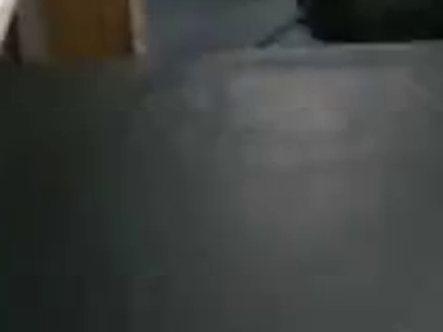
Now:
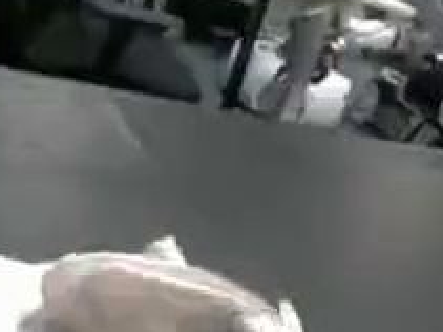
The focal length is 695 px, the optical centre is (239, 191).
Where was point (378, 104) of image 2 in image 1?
out of view
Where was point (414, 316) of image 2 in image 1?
out of view
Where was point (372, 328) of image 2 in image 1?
out of view
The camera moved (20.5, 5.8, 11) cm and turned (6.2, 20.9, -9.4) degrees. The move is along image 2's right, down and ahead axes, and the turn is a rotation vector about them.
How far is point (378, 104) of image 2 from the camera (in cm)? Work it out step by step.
In image 1: out of view, so can't triangulate
Depth by eye ≈ 350.4 cm
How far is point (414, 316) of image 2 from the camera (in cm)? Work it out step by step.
In image 1: out of view, so can't triangulate
Depth by eye ≈ 42.9 cm
